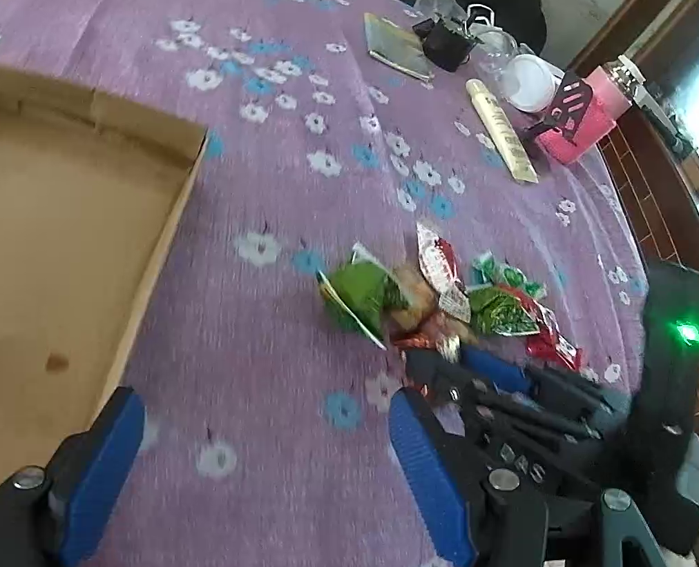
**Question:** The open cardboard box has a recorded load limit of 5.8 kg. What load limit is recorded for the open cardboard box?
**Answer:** 5.8 kg

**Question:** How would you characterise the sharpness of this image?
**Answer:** Somewhat soft and slightly blurred

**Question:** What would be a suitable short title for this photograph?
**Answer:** Robot Gripper Above a Floral Tablecloth

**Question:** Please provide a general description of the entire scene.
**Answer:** A surface covered with a purple floral cloth holds a small pile of green and red snack packets, with an open cardboard box to the left. A pale tube, a thin book and a pink container are among the items towards the far edge. Black gripper parts with blue pads are visible in the foreground.

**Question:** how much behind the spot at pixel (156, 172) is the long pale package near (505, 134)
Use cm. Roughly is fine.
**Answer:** about 21 centimetres

